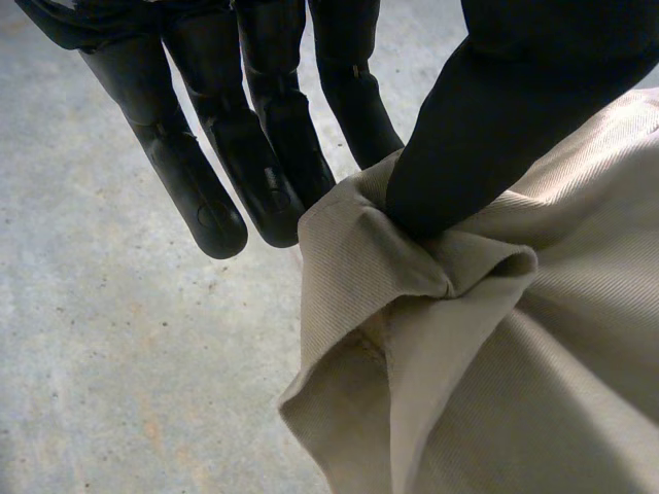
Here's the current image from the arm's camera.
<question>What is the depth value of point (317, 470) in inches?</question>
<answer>In camera coordinates, point (317, 470) has a depth of 25 in.</answer>
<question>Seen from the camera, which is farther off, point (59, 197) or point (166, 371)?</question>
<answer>Depth comparison of point (59, 197) and point (166, 371): the farther is point (59, 197).</answer>
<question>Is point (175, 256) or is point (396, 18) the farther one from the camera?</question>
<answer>From the camera's viewpoint, the farther of point (175, 256) and point (396, 18) is point (396, 18).</answer>
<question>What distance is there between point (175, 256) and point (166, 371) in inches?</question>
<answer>Measured point to point, point (175, 256) and point (166, 371) are 8 in apart.</answer>
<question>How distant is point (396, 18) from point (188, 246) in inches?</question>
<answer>The straight-line distance between point (188, 246) and point (396, 18) is 31 in.</answer>
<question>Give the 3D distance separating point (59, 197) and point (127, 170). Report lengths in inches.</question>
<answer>The distance of point (59, 197) from point (127, 170) is about 5 in.</answer>
